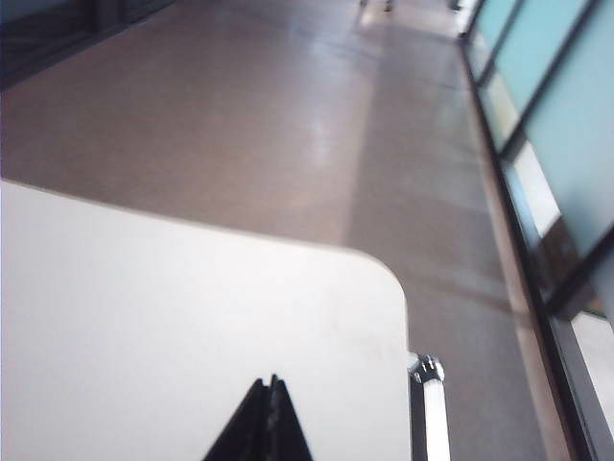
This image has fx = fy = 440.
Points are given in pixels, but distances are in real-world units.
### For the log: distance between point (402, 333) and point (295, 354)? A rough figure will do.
Roughly 4in in a straight line.

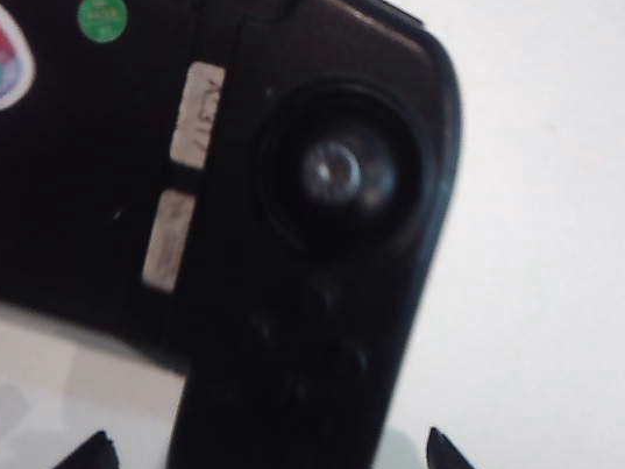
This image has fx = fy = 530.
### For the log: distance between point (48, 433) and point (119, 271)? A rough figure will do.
Roughly 3in in a straight line.

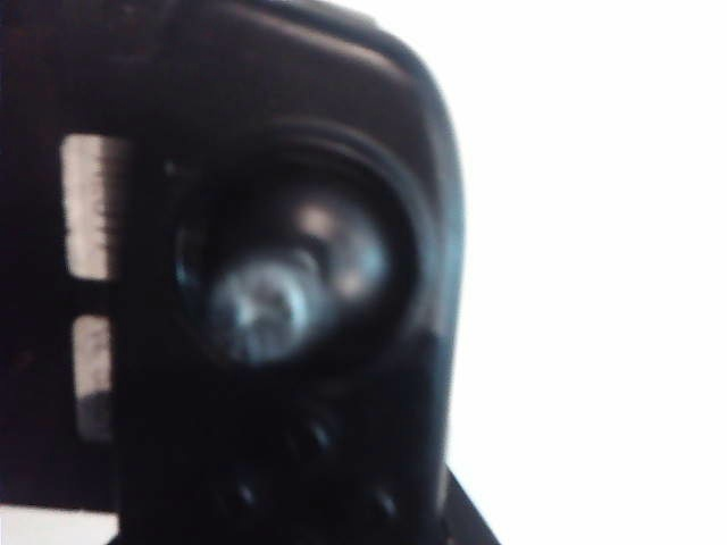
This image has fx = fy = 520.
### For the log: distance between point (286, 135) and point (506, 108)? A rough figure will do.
Roughly 2in in a straight line.

